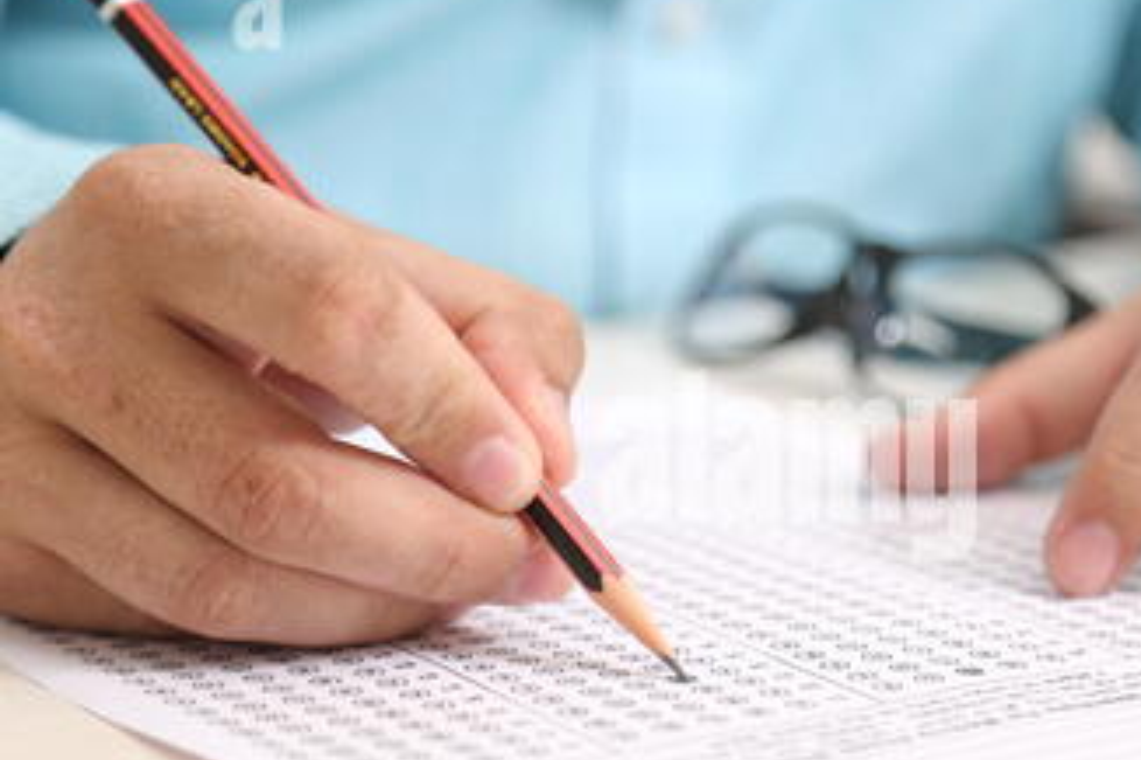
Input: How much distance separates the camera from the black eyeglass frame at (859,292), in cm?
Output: 91.1 centimetres
